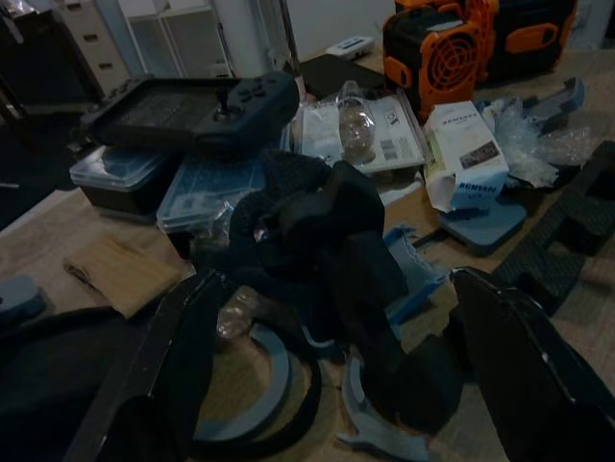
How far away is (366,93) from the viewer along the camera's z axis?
40.8cm

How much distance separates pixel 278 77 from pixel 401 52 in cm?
13.7

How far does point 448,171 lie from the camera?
0.867 feet

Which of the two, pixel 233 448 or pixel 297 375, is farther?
pixel 297 375

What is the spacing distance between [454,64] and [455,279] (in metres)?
0.30

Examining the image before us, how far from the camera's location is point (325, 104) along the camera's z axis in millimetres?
396

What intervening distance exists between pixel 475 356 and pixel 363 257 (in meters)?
0.08

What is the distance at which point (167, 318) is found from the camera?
7.8 cm

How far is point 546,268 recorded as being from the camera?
0.21 metres

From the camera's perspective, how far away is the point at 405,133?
33.4 centimetres

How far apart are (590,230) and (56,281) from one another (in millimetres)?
374

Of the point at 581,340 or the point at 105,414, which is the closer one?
the point at 105,414

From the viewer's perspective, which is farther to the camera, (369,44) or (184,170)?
(369,44)

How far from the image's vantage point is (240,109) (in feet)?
0.91

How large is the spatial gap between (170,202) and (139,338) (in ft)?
0.70

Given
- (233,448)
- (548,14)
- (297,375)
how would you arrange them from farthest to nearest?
1. (548,14)
2. (297,375)
3. (233,448)

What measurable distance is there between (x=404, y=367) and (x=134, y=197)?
0.848ft

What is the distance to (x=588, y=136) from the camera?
12.40 inches

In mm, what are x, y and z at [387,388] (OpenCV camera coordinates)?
(34, 70, 174)

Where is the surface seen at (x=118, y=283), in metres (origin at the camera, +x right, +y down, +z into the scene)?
(-0.124, 0.033, 0.249)

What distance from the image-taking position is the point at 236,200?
0.871ft

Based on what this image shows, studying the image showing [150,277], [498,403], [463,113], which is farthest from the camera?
[463,113]

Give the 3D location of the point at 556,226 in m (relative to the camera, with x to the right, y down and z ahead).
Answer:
(0.143, -0.003, 0.227)
